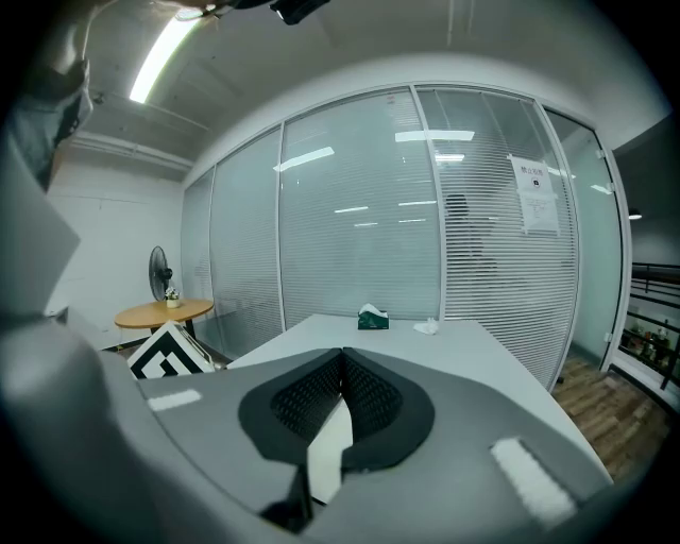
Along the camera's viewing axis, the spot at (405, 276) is 33.0in out.
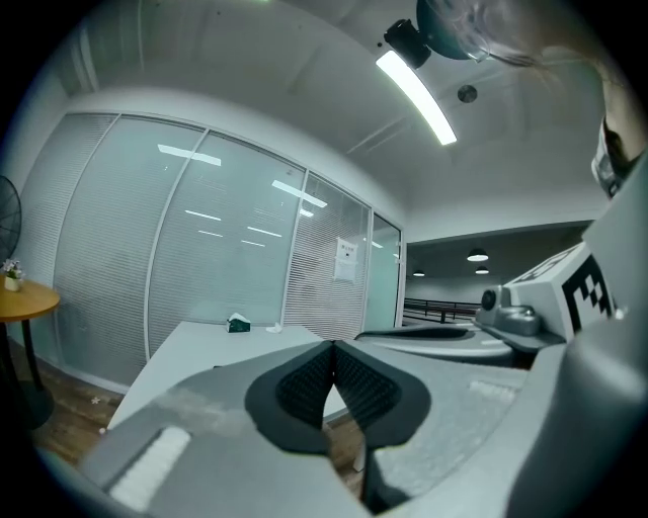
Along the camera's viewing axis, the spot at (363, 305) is 70.4in out.
